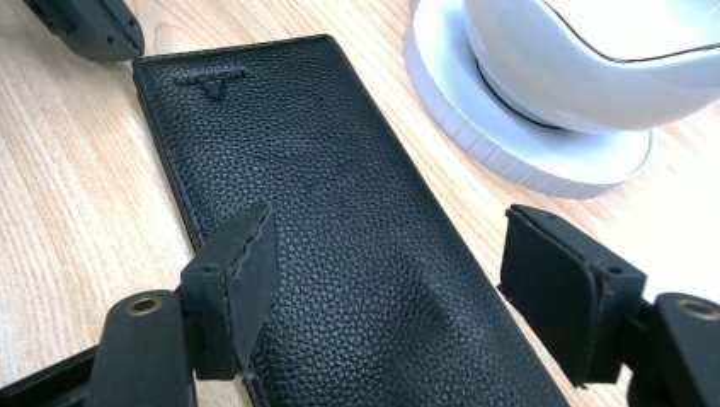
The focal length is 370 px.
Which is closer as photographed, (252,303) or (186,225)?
(252,303)

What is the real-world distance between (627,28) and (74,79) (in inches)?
8.59

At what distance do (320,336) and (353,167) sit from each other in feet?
0.223

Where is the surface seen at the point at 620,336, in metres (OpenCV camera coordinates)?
(0.047, 0.024, 0.066)

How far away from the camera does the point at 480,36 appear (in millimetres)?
175

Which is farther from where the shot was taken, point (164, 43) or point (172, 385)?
point (164, 43)

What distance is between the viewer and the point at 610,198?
211mm

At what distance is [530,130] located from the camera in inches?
7.79

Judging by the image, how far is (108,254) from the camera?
0.122m

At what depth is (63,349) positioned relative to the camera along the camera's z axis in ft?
0.349

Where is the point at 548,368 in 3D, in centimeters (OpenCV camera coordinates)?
(6.8, 5.9, 13.2)

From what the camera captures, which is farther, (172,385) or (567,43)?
(567,43)

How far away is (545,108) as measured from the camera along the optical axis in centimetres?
17.3

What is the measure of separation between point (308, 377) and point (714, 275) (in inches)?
9.33

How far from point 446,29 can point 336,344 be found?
0.195m

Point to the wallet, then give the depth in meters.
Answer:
[297, 154], 0.141 meters

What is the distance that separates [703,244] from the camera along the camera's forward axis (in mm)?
215

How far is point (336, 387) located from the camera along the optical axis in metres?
0.095
